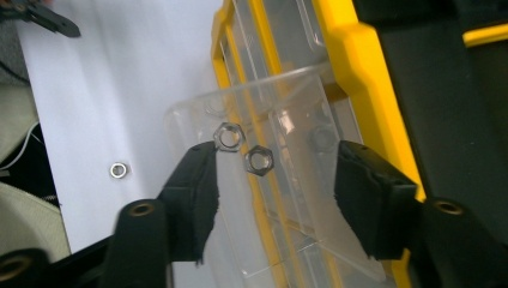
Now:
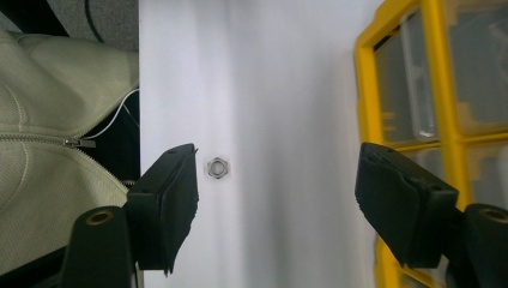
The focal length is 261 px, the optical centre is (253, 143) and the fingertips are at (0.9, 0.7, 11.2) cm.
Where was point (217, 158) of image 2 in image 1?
[117, 163]
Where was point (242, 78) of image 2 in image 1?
[127, 97]
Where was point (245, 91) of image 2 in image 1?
[131, 107]
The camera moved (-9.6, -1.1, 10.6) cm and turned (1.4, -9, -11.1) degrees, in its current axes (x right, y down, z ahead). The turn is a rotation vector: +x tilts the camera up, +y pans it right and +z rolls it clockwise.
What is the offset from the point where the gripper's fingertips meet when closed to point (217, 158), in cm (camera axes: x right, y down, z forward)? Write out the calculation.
Match in image 1: (117, 163)
Lens distortion: small
Without the rotation = (117, 163) rotated by (-1.4, 9, 11.1) degrees = (163, 147)
Shift in x = 163 - 217 = -54 px
Pixels from centre = 163 - 253 = -90 px
Depth = (focal length * move right - pixels from centre * move ahead) / shift = (261 * (-9.6) - (-90) * 10.6) / (-54) = (-2505.6 - (-954)) / (-54) = -1551.6 / (-54) = 28.7 cm
Right of the camera = (x - centre x) * depth / focal length = (217 - 253) * 28.7 / 261 = -4.0 cm
Down from the camera = (y - centre y) * depth / focal length = (158 - 143) * 28.7 / 261 = 1.6 cm
Offset = (right, down, depth) - fingertips = (-4.0, 1.6, 28.7) - (0.9, 0.7, 11.2) = (-4.9, 0.9, 17.5) cm
Would the fingertips close on that exact spot? no
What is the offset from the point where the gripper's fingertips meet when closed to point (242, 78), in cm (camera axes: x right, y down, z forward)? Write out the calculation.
Match in image 1: (127, 97)
Lens distortion: small
Without the rotation = (127, 97) rotated by (-1.4, 9, 11.1) degrees = (184, 88)
Shift in x = 184 - 242 = -58 px
Pixels from centre = 184 - 253 = -69 px
Depth = (focal length * move right - pixels from centre * move ahead) / shift = (261 * (-9.6) - (-69) * 10.6) / (-58) = (-2505.6 - (-731.4)) / (-58) = -1774.2 / (-58) = 30.6 cm
Right of the camera = (x - centre x) * depth / focal length = (242 - 253) * 30.6 / 261 = -1.3 cm
Down from the camera = (y - centre y) * depth / focal length = (78 - 143) * 30.6 / 261 = -7.6 cm
Offset = (right, down, depth) - fingertips = (-1.3, -7.6, 30.6) - (0.9, 0.7, 11.2) = (-2.2, -8.3, 19.4) cm
Would the fingertips close on that exact spot? no
